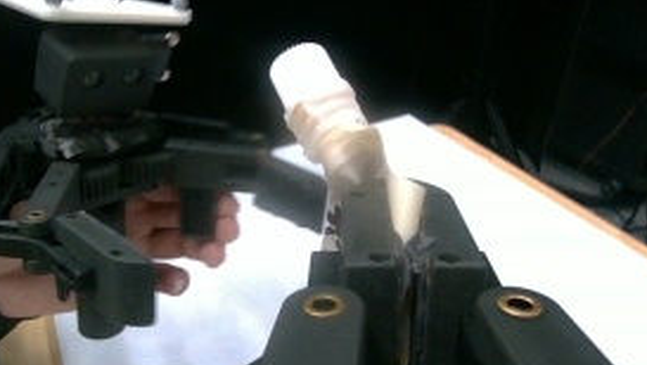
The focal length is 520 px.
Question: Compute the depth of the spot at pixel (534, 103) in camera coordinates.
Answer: approximately 1527 millimetres

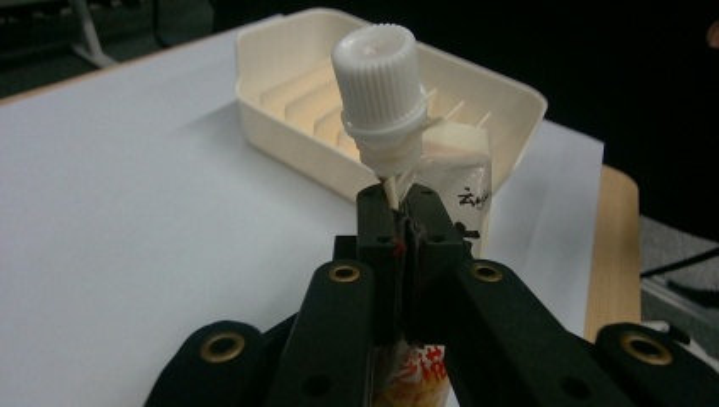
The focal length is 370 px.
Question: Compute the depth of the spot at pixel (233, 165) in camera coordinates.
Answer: approximately 318 millimetres

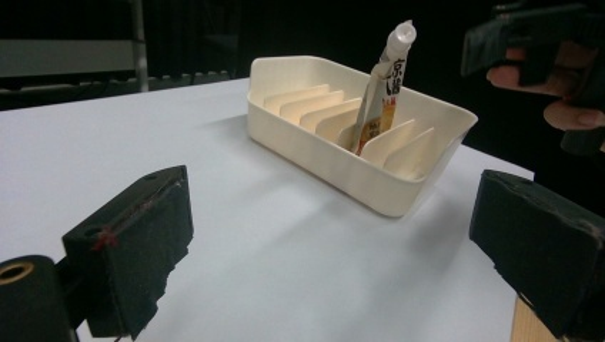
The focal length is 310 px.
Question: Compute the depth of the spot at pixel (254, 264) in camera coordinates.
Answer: approximately 225 millimetres

